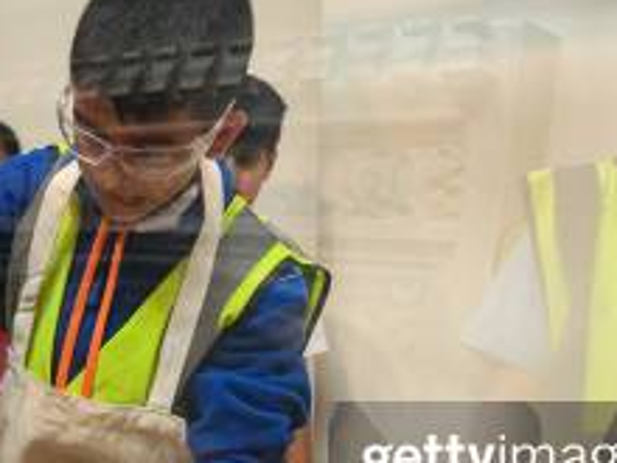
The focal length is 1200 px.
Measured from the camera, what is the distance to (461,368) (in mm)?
892

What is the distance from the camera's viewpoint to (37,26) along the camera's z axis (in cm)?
87

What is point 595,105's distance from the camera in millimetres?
942

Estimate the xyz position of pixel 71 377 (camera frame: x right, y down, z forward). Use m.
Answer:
(-0.16, 0.10, 0.81)

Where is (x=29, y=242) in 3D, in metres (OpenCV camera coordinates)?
(-0.20, 0.01, 0.83)

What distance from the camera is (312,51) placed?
35.7 inches

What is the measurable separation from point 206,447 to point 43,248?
0.18 meters

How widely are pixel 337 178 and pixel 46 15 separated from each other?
0.25 meters

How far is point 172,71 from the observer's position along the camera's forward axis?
86cm

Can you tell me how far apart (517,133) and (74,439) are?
40 cm

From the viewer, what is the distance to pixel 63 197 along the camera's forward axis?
2.73 feet

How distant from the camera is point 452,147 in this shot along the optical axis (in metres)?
0.92

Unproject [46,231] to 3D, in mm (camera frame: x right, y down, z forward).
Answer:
(-185, 0, 830)

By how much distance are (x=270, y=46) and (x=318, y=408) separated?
27 cm

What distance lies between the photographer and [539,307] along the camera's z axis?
927mm

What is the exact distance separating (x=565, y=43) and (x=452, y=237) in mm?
173

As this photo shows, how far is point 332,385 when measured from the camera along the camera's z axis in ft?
2.84

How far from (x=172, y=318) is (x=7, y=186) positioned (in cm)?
15
